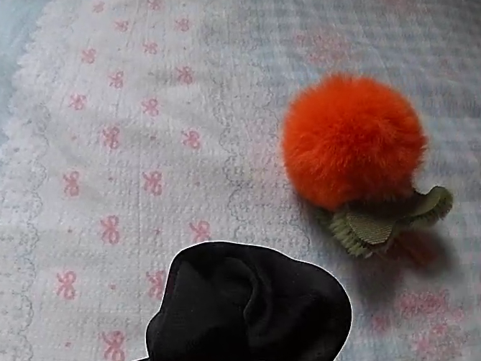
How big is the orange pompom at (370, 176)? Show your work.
Actual span ≈ 8.2 cm
Opposite edges: (313, 85), (406, 233)
Span in the image = sqrt((406 - 313)^2 + (233 - 85)^2) = 175 px
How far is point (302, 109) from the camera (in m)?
0.202
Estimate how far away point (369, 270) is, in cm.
20.6
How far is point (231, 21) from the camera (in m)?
0.309
